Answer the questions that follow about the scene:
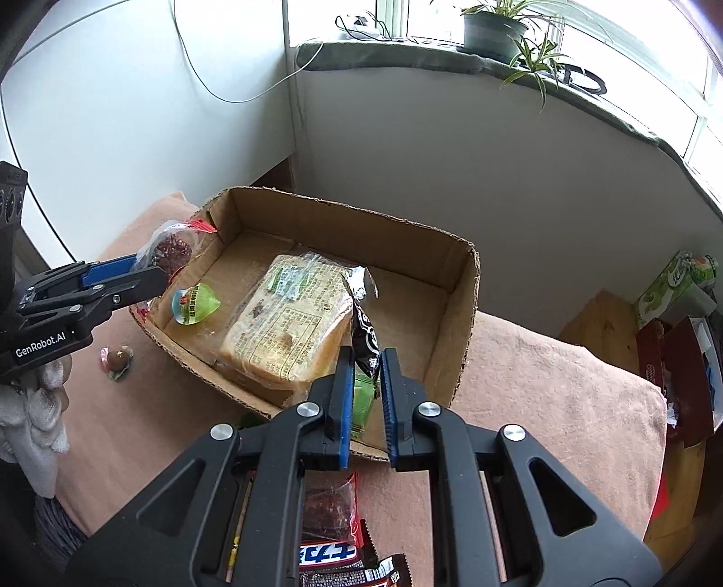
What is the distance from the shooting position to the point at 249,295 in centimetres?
24.6

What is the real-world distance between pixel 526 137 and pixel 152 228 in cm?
69.4

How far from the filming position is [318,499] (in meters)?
0.124

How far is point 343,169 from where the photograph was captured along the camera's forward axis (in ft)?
2.302

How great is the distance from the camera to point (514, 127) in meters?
0.433

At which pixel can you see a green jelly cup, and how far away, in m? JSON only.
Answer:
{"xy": [194, 305], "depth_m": 0.216}

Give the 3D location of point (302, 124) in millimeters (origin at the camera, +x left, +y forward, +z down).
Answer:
(163, 644, -432)

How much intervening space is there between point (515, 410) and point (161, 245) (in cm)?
29.1

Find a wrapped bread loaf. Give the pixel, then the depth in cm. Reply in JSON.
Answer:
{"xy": [285, 325], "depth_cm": 18.3}

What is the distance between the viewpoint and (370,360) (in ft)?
0.385

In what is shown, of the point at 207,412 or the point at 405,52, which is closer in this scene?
the point at 207,412

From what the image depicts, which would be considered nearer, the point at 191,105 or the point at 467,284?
the point at 467,284

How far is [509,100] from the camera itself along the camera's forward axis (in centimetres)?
39.6

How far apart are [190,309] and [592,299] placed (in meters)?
0.923

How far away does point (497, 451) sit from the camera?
61mm

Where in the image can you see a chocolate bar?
(330, 556)

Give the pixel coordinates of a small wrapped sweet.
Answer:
(118,359)

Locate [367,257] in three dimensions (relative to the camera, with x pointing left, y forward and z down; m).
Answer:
(-0.004, 0.262, -0.027)

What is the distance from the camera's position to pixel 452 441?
2.43 inches

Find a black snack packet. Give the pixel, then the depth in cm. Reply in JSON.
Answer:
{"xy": [366, 334], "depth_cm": 12.2}

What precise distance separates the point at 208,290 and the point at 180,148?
0.366 metres

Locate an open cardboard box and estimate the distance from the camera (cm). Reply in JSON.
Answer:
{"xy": [375, 235], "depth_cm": 24.0}
